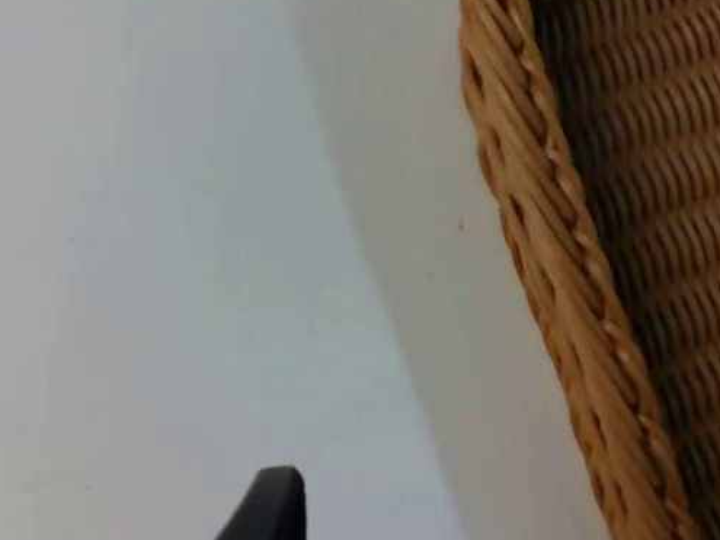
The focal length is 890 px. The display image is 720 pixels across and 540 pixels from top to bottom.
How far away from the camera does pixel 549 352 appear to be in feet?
0.99

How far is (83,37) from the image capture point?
278mm

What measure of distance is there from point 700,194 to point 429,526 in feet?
0.47

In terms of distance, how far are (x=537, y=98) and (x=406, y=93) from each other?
0.08 metres

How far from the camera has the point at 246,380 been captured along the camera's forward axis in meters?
0.28

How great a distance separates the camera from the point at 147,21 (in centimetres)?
28.5

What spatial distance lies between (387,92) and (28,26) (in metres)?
0.12

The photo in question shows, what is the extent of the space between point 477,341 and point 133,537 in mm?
127

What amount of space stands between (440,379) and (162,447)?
0.09 meters

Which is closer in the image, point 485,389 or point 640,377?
point 640,377

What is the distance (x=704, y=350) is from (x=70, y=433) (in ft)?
0.66

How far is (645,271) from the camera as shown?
295 mm

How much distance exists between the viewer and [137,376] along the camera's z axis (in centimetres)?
26.7

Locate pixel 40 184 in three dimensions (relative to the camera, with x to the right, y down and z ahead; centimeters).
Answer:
(-9.5, -2.6, 26.6)

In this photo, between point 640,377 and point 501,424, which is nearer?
point 640,377

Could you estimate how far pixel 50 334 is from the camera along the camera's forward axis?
0.26 m

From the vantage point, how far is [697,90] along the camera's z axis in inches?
12.03

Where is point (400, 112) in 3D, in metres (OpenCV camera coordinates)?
(0.014, -0.054, 0.309)

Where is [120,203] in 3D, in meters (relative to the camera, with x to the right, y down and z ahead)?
(-0.073, -0.020, 0.273)

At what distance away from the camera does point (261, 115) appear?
0.29 meters
